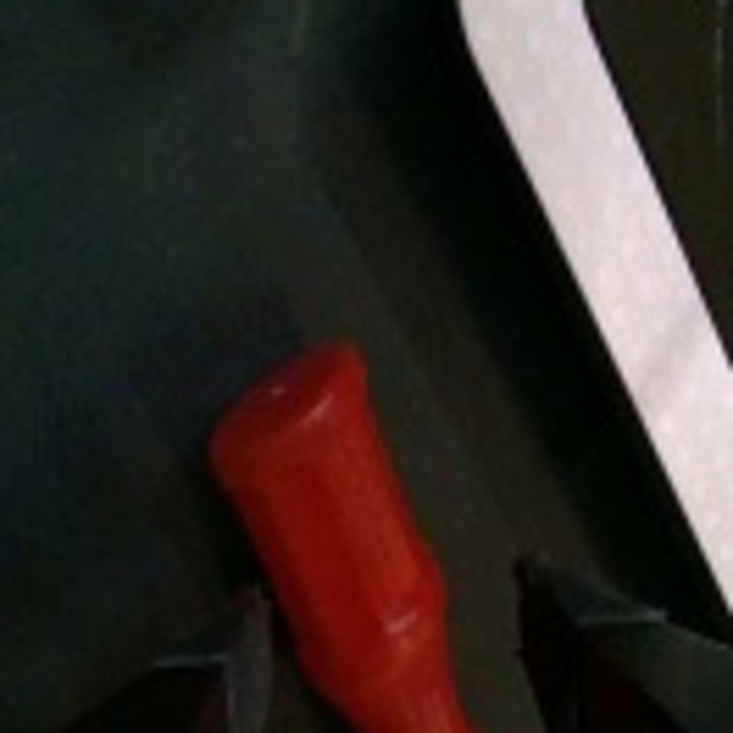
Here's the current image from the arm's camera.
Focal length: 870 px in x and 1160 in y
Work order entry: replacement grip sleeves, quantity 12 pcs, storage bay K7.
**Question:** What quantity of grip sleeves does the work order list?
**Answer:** 12 pcs

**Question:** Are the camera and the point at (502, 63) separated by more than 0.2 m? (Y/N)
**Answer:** N

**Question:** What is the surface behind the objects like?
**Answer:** It is a dark, dim surface.

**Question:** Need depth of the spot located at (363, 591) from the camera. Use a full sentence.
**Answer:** The distance between the lens and the spot located at (363, 591) is 0.140 m.

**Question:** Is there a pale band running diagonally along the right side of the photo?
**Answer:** Yes, there is.

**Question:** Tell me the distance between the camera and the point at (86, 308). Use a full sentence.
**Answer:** The point at (86, 308) appears at a camera distance of 0.142 m.

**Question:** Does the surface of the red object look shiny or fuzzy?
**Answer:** Shiny

